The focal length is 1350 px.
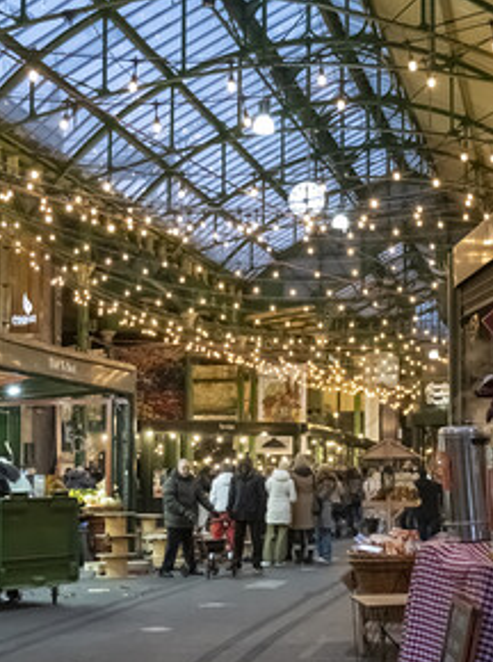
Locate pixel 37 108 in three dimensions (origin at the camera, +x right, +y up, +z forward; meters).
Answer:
(-3.53, 3.76, 22.85)

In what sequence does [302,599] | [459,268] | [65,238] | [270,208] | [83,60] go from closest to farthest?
[459,268] → [302,599] → [83,60] → [65,238] → [270,208]

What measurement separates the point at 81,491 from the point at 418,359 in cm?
2163

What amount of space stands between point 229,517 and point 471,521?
1340cm

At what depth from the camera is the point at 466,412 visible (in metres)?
12.0

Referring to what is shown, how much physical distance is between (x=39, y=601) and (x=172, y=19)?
10187 mm

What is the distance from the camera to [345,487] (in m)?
36.5

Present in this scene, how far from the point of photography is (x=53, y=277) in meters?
26.8

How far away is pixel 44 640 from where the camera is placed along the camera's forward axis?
487 inches

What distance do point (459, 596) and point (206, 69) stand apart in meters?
15.0

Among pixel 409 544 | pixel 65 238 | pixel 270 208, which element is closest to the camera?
pixel 409 544

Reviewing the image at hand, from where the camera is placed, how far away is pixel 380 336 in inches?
1516

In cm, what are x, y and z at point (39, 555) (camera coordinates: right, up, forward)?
(-227, -247, 1534)

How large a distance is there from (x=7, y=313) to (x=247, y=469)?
670 centimetres

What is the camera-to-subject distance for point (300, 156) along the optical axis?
3082cm

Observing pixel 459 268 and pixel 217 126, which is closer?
pixel 459 268

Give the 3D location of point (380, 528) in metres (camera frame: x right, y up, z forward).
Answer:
(2.16, -3.17, 21.98)

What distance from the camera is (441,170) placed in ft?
104

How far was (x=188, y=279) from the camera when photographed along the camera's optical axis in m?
36.9

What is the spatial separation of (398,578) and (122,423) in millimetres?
16705

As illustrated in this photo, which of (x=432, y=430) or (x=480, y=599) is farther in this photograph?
(x=432, y=430)

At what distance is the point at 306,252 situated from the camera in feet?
136

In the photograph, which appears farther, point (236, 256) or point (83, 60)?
point (236, 256)
